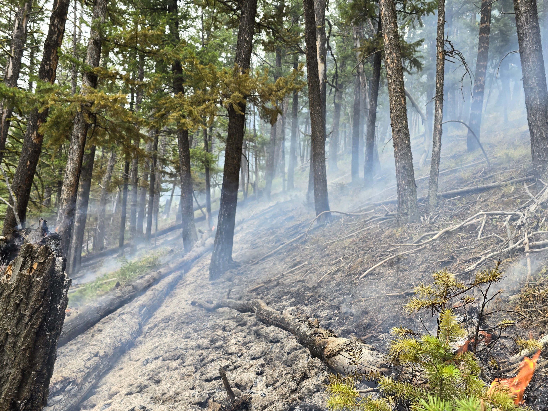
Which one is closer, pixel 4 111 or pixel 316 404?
pixel 316 404

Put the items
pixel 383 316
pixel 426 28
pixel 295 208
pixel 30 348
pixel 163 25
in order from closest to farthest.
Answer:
pixel 30 348
pixel 383 316
pixel 163 25
pixel 295 208
pixel 426 28

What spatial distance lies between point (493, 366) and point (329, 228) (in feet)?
25.6

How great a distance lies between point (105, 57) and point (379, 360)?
49.3 ft

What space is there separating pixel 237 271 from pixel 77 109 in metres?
5.99

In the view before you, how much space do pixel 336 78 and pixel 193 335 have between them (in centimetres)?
1515

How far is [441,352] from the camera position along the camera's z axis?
1.48 m

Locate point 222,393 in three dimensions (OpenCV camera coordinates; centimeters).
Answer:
(-66, 241, 398)

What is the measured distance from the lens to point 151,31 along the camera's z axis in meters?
9.00

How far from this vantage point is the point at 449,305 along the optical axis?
3152 mm

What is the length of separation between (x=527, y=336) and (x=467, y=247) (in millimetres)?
2691

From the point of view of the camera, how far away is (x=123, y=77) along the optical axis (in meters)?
9.36

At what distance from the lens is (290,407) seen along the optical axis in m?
3.32

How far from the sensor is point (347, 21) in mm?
13241

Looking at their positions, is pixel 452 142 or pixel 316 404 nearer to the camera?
pixel 316 404

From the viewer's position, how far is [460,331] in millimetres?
1596

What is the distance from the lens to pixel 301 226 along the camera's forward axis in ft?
41.3

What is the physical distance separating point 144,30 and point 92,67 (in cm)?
164

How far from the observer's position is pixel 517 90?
3028cm

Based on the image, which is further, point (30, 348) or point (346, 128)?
point (346, 128)

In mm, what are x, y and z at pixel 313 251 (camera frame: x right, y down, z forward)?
(1131, 1314, 8976)

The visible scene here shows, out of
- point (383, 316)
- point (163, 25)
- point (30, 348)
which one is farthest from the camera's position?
point (163, 25)

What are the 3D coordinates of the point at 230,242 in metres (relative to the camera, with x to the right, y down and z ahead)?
(-1.34, 1.19, 10.04)
